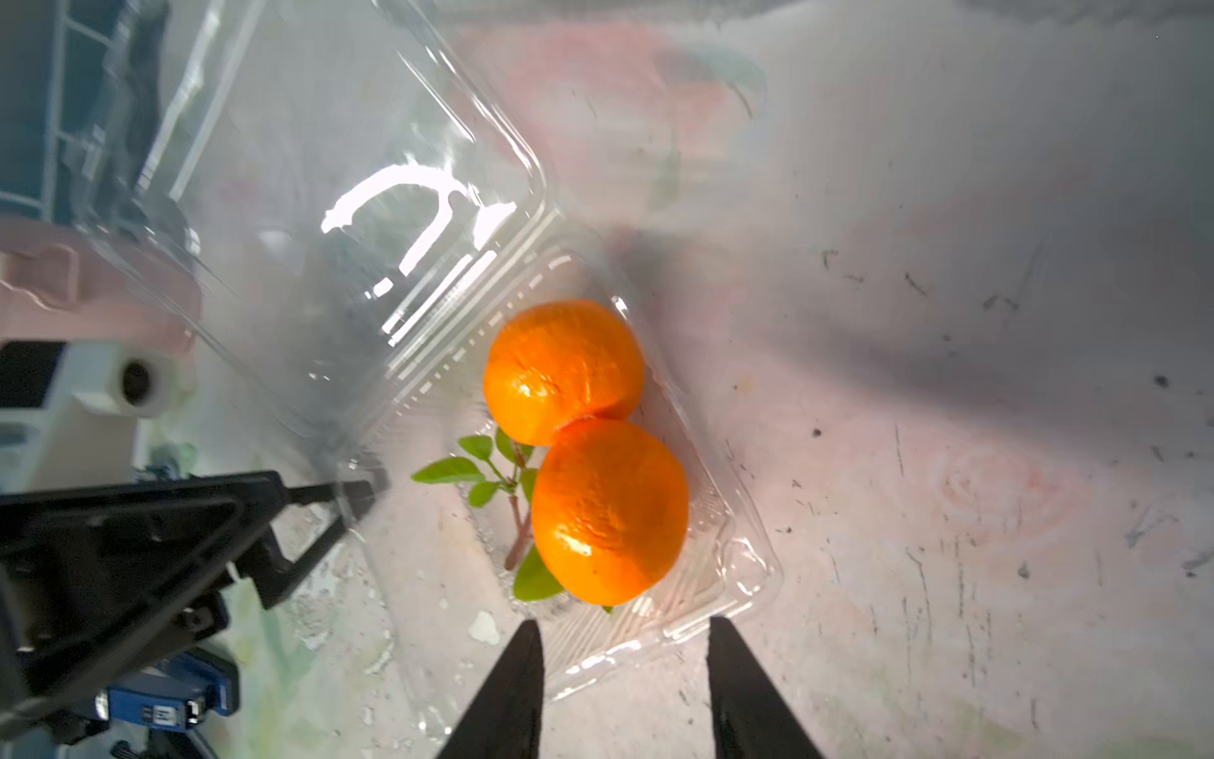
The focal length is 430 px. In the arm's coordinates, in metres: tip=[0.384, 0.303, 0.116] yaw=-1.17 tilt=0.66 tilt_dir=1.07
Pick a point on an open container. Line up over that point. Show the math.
Open container: at (741, 566)
Going straight down, the gripper lands at: (714, 525)
Error right in the picture: about 0.011 m
Error up in the picture: about -0.015 m
Picture right, in the arm's axes = (cos(yaw), sin(yaw)) = (cos(-1.17), sin(-1.17)) = (0.390, -0.921)
Picture up, in the arm's axes = (-sin(yaw), cos(yaw)) = (0.921, 0.390)
Move = error right * picture right + error up * picture up = 0.011 * (0.390, -0.921) + (-0.015) * (0.921, 0.390) = (-0.010, -0.016) m
Target = tip + move = (0.384, 0.303) + (-0.010, -0.016) = (0.374, 0.287) m
Length of the move = sqrt((-0.010)^2 + (-0.016)^2) = 0.019 m
Lined up before the move (within 0.02 m)? 0.019 < 0.02, so yes
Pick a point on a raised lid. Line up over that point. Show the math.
Raised lid: at (368, 198)
Going straight down, the gripper lands at: (714, 525)
Error right in the picture: about -0.225 m
Error up in the picture: about 0.177 m
Picture right, in the arm's axes = (cos(yaw), sin(yaw)) = (cos(-1.17), sin(-1.17)) = (0.390, -0.921)
Picture up, in the arm's axes = (-sin(yaw), cos(yaw)) = (0.921, 0.390)
Move = error right * picture right + error up * picture up = -0.225 * (0.390, -0.921) + 0.177 * (0.921, 0.390) = (0.075, 0.276) m
Target = tip + move = (0.384, 0.303) + (0.075, 0.276) = (0.459, 0.579) m
Length of the move = sqrt(0.075^2 + 0.276^2) = 0.286 m
Lined up before the move (within 0.02 m)? 0.286 >= 0.02, so no
